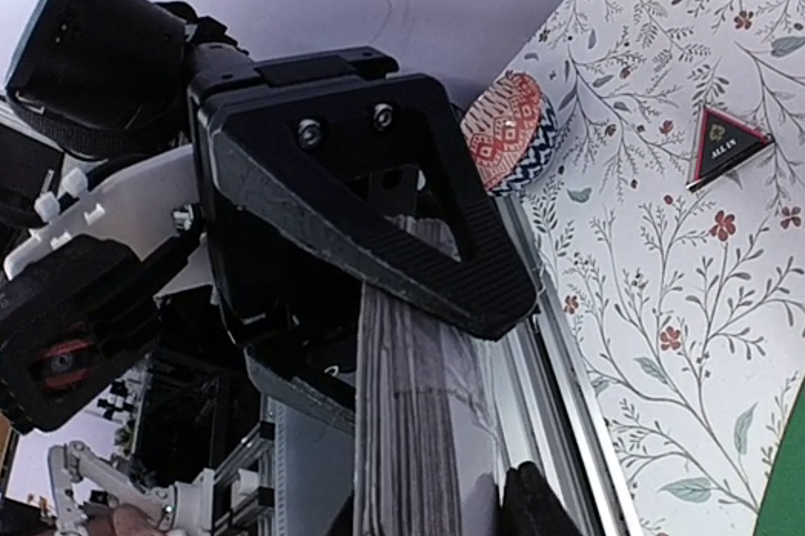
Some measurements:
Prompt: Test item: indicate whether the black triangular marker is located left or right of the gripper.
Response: right

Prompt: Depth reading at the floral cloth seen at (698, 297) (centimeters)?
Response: 29.1 cm

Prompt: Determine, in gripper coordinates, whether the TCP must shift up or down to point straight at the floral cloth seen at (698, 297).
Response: down

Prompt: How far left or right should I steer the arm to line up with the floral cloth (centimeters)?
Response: 15.4 cm to the right

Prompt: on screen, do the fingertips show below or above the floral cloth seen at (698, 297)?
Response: below

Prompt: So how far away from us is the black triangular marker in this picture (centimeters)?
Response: 30.5 cm

